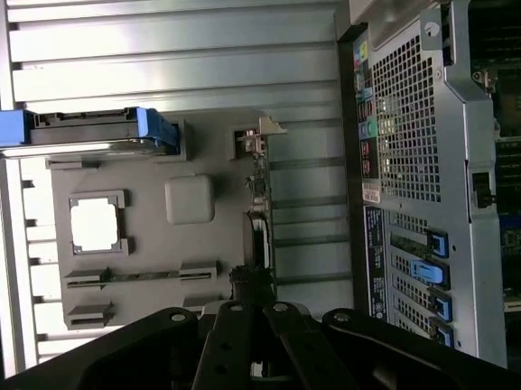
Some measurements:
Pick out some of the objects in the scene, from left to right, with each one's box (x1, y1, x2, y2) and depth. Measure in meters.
gray plastic board: [51, 109, 262, 325]; 0.358 m
silver square processor: [70, 198, 118, 253]; 0.341 m
gray square block: [165, 175, 215, 225]; 0.217 m

